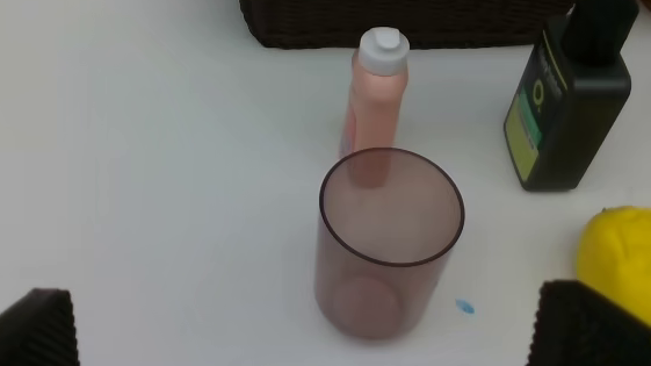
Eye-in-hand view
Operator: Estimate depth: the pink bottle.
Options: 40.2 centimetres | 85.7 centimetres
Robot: 40.2 centimetres
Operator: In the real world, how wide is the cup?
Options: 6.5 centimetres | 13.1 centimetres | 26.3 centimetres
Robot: 6.5 centimetres
